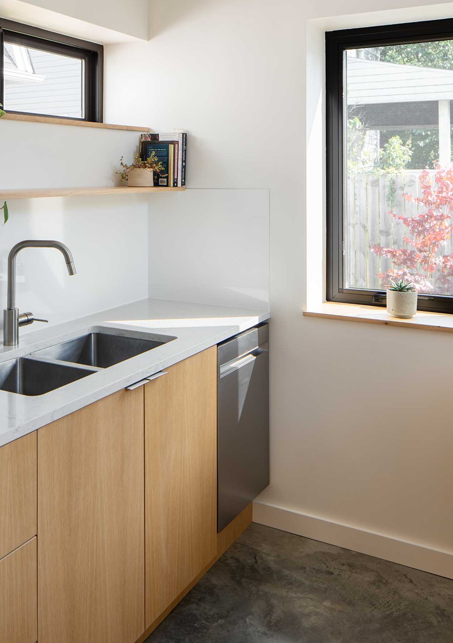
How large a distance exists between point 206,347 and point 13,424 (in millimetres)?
954

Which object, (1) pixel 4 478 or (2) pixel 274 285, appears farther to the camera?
(2) pixel 274 285

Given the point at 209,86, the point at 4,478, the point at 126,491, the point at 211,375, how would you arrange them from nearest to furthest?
the point at 4,478 < the point at 126,491 < the point at 211,375 < the point at 209,86

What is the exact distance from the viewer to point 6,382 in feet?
7.04

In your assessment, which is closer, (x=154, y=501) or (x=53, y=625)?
(x=53, y=625)

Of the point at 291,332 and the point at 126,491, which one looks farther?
the point at 291,332

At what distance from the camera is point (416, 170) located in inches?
107

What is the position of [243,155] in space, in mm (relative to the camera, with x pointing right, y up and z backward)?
(73, 730, -2806)

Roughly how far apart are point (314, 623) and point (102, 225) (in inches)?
69.9

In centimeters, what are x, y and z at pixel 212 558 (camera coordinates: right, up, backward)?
(-6, -92, -254)

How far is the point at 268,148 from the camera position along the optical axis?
2750mm

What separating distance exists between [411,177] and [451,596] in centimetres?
165

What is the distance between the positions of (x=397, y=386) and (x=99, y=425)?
1.35 metres

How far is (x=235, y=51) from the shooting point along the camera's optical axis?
2744mm

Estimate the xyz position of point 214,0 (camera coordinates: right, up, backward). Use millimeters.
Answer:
(-51, 1398, -2754)

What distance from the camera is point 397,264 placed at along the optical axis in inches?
110

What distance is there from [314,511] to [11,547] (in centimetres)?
167

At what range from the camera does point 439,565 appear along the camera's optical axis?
2637 mm

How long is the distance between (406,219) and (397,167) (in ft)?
0.73

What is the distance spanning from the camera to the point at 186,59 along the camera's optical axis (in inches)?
112

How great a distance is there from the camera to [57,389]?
5.92 ft

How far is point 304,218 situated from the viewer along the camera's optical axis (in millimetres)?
2720

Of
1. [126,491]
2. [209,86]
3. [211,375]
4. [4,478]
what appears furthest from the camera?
[209,86]
